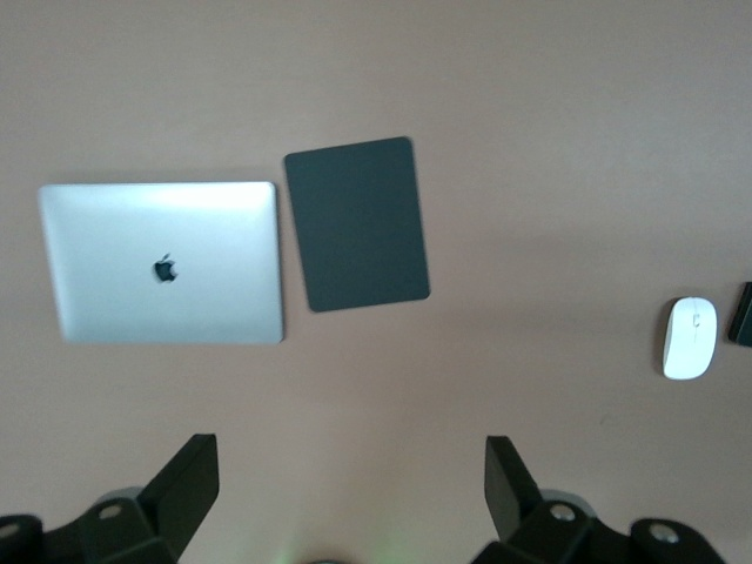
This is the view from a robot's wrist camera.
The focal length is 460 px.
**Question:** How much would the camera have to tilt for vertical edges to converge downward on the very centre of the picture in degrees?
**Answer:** approximately 11 degrees

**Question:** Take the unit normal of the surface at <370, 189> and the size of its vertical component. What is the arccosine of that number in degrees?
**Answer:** approximately 0 degrees

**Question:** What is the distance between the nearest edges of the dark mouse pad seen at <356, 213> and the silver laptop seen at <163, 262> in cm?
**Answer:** approximately 1.7 cm

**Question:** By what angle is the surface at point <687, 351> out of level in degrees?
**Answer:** approximately 6 degrees

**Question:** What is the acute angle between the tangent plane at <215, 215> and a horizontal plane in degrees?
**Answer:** approximately 2 degrees

